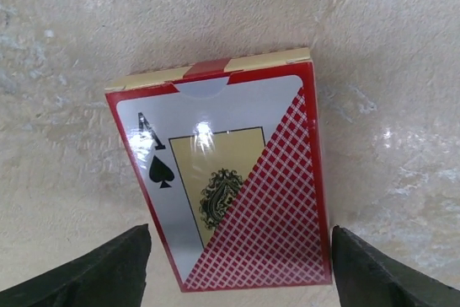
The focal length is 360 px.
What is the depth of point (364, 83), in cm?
12.5
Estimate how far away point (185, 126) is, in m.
0.115
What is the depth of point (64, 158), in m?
0.151
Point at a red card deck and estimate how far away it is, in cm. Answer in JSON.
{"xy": [216, 117], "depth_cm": 11.3}
